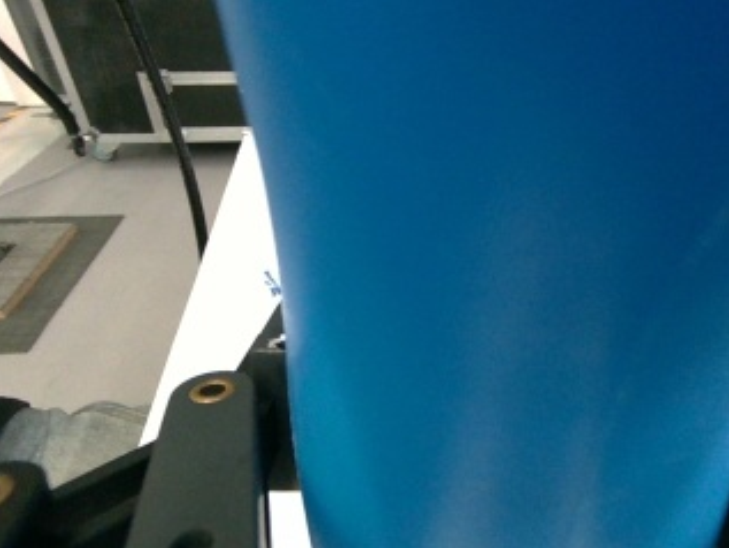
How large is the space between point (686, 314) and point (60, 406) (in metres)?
1.25

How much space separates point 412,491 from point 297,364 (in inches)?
0.86

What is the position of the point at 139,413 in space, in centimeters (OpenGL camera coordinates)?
(-17.3, -10.8, -40.2)

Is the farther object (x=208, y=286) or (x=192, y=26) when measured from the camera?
(x=192, y=26)

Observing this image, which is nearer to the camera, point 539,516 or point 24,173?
point 539,516

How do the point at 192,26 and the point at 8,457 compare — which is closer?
the point at 8,457

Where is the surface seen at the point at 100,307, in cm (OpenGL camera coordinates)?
(-66.2, -8.4, -131.8)

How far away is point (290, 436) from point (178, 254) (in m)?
1.50

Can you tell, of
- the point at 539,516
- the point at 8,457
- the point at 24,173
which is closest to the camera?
the point at 539,516

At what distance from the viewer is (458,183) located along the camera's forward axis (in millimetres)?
43

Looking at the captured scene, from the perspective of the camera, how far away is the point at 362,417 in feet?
0.20

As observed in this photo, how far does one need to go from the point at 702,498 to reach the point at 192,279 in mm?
1430

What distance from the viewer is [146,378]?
3.671 feet

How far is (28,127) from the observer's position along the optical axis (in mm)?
2302

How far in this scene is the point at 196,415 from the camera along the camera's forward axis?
73mm

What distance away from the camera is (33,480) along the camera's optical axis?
0.214 feet

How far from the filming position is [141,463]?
0.244 ft

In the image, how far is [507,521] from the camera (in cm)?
6.2

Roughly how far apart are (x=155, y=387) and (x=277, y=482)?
1.12 m

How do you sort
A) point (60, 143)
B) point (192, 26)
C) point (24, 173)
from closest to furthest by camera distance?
point (192, 26)
point (24, 173)
point (60, 143)

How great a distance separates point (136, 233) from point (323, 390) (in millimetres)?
1675

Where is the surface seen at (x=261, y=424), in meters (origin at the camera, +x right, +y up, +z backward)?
(-0.015, -0.022, -0.076)

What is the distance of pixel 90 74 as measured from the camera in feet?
5.79
